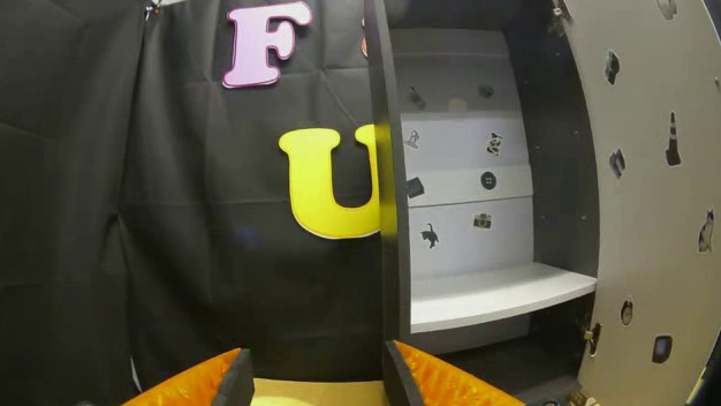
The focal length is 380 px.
Depth estimate for the spot at (339, 315), please. A rough figure will do.
36 in from the camera.
Is the spot at (142, 152) in excess of 20 in from the lens? (Y/N)
Y.
depth check: the spot at (316, 83) vs the spot at (526, 65), which is farther
That would be the spot at (316, 83).
How far off is the spot at (563, 241) from the spot at (142, 152)? A rough figure will do.
Looks like 45 in.
Given 40 in, is the spot at (563, 241) nearer the camera than that? (Y/N)
Y.
